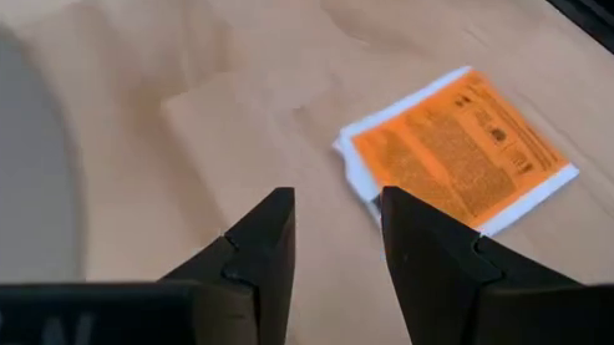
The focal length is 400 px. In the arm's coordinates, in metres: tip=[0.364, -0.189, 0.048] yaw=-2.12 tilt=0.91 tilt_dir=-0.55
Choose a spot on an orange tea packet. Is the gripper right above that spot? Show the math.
Orange tea packet: pixel (447, 145)
Spot straight below the gripper: (331, 257)
Error right in the image ≈ 0.051 m
Error up in the image ≈ 0.045 m
Image right, in the arm's axes = (cos(yaw), sin(yaw)) = (cos(-2.12), sin(-2.12)) = (-0.522, -0.853)
Image up, in the arm's axes = (-sin(yaw), cos(yaw)) = (0.853, -0.522)
Move = error right × image right + error up × image up = 0.051 × (-0.522, -0.853) + 0.045 × (0.853, -0.522) = (0.012, -0.067) m
New position = tip + move = (0.364, -0.189) + (0.012, -0.067) = (0.376, -0.256) m
Distance to move = √(0.012² + (-0.067)²) = 0.068 m
Lined up (within 0.02 m)? 0.068 ≥ 0.02, so no
